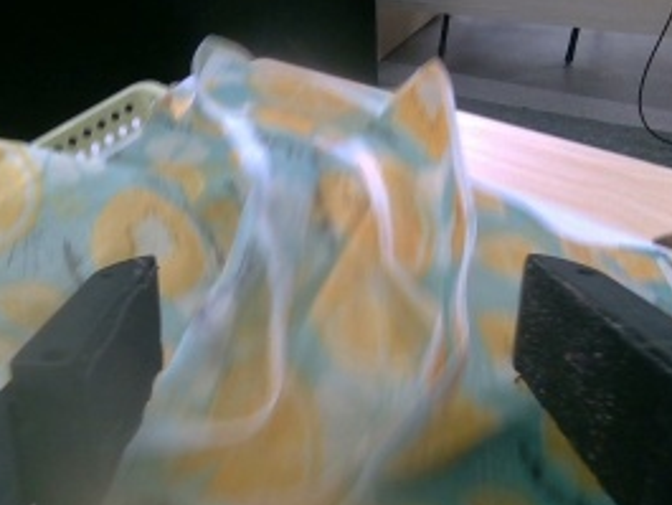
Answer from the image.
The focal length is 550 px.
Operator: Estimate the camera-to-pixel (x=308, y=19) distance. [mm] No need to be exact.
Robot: 1193 millimetres
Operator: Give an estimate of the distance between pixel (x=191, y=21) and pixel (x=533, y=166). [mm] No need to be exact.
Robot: 808 millimetres
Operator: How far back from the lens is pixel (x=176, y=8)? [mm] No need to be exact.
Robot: 1006 millimetres
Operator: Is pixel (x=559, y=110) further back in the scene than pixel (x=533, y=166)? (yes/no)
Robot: yes
